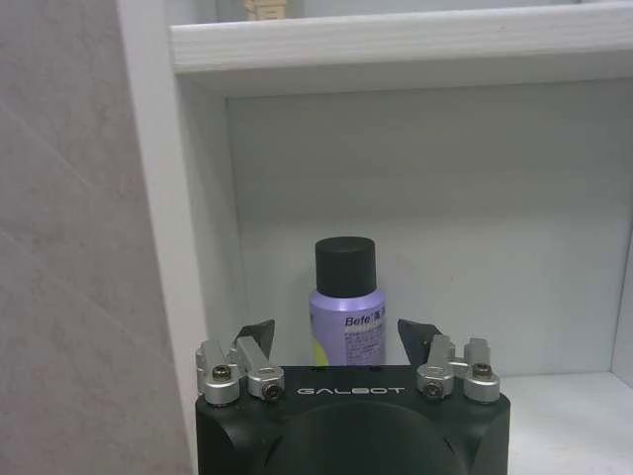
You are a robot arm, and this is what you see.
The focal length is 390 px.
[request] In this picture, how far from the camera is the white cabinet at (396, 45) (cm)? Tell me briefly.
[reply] Roughly 14.7 cm from the viewpoint.
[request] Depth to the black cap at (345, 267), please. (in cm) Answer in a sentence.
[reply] Its depth is about 20.2 cm.
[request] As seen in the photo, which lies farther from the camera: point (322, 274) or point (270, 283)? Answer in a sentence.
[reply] Point (270, 283) is the farther one.
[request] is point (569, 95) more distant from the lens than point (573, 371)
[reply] Nope
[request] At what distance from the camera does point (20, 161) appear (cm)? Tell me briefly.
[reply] Somewhere near 24.5 cm.
